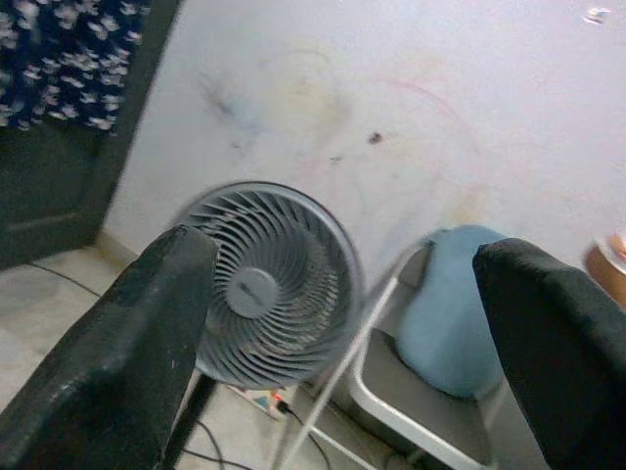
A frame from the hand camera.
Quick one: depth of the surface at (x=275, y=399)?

118.5 centimeters

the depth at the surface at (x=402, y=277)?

107.6 centimeters

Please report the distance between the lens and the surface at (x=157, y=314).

6.6 centimeters

